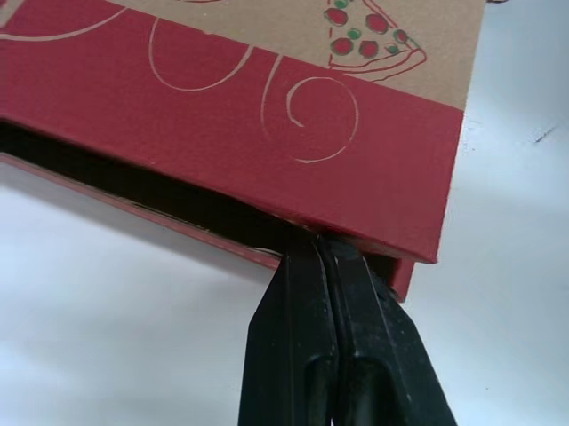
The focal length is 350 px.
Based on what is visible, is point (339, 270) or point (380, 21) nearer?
point (339, 270)

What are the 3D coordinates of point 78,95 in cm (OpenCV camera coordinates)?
(-5.8, -3.3, 9.6)

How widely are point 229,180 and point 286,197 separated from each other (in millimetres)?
15

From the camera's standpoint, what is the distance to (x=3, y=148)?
115 mm

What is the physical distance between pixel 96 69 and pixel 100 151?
2.6 cm

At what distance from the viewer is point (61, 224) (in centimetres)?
13.8

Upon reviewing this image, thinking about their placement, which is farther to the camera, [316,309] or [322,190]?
[322,190]

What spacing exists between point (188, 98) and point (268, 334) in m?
0.068

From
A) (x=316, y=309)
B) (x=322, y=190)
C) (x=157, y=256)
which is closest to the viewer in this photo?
(x=316, y=309)

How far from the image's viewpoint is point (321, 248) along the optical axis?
8.2 cm

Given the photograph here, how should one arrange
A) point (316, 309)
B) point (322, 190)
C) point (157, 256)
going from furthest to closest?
1. point (157, 256)
2. point (322, 190)
3. point (316, 309)

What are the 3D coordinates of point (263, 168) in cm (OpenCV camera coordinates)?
(-0.5, -1.1, 9.0)

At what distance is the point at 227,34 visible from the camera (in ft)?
0.340

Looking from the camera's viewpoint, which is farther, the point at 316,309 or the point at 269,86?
the point at 269,86

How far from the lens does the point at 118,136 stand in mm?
92

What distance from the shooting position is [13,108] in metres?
0.095

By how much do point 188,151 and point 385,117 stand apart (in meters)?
0.054

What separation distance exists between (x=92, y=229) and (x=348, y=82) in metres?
0.112

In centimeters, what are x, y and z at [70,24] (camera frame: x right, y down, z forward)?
(-6.4, -5.7, 10.3)

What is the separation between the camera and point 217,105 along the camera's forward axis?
0.096 m

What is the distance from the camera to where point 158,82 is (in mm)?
98

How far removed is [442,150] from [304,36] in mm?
52

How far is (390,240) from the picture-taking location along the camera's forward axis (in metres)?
0.084
